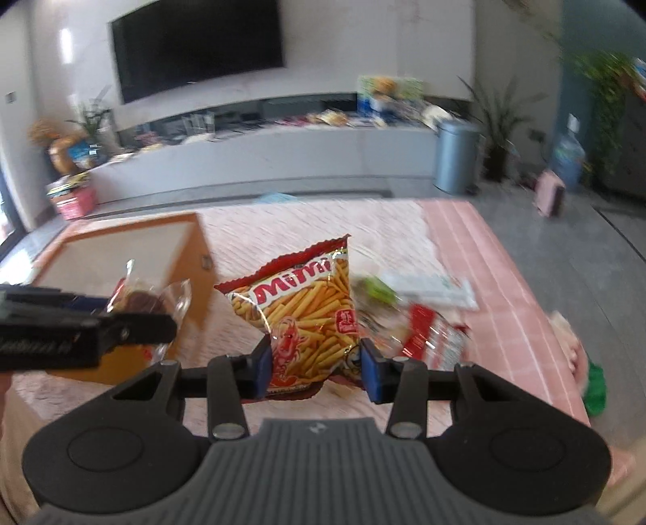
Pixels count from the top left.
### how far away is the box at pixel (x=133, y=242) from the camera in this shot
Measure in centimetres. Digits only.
41.1

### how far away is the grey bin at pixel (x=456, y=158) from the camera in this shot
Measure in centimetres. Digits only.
140.4

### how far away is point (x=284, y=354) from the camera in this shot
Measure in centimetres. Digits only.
12.4

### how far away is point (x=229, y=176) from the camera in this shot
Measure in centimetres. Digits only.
176.2

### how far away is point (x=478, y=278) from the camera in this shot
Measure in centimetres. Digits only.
41.7

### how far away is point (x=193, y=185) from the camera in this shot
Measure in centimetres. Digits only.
180.1

